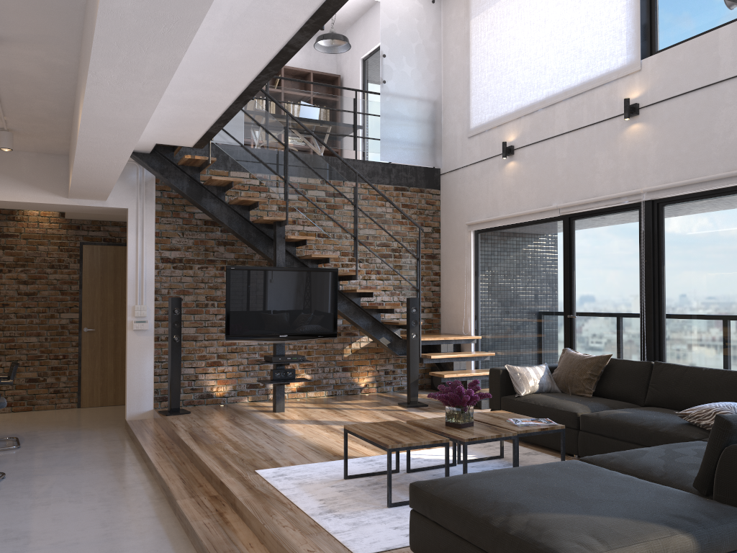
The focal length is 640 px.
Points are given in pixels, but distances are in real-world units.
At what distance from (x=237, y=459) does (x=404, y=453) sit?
1.24 m

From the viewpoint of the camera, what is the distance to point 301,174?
21.9 feet

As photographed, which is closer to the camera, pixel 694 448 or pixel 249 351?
pixel 694 448

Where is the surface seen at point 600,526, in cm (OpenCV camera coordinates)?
(81, 84, 224)

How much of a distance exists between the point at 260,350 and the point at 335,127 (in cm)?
293

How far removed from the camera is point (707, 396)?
4.47 meters

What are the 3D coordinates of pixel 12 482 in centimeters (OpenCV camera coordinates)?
(-268, 148, 480)

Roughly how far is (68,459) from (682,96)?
6.04m

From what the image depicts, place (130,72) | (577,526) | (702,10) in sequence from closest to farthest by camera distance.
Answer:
(577,526) → (130,72) → (702,10)

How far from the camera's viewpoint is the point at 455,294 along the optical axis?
8.24 metres

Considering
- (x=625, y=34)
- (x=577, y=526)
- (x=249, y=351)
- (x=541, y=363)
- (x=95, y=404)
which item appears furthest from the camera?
(x=95, y=404)

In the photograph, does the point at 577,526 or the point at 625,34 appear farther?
the point at 625,34

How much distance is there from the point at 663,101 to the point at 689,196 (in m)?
0.86

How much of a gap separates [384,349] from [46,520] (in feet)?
15.6

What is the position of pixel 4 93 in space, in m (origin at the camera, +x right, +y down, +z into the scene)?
(-2.63, -1.39, 4.61)

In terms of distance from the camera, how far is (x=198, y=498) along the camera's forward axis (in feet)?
13.4

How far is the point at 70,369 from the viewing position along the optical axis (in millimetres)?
8135

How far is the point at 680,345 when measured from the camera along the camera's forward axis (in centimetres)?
538

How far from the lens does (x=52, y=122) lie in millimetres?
5371

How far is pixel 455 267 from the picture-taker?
8.23 meters

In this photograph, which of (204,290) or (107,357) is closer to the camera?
(204,290)

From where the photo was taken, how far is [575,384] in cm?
536

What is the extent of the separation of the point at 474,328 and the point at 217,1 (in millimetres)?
5516
